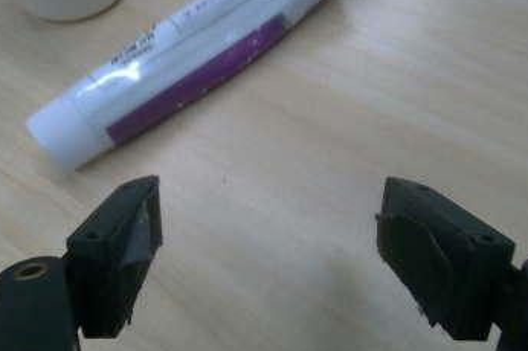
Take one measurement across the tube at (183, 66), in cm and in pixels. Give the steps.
Real span ≈ 3.5 cm
Opposite edges: (156, 26), (201, 93)
Span in the image = √((201 - 156)² + (93 - 26)²) = 81 px
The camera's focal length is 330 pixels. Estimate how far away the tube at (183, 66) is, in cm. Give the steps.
Distance from the camera = focal length × real span / span in the image = 330 × 3.5 / 81 = 14.3 cm
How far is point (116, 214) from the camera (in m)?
0.073
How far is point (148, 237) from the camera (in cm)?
8.7
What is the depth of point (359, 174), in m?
0.143
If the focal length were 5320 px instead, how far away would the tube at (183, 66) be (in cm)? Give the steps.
Distance from the camera = focal length × real span / span in the image = 5320 × 3.5 / 81 = 229.9 cm
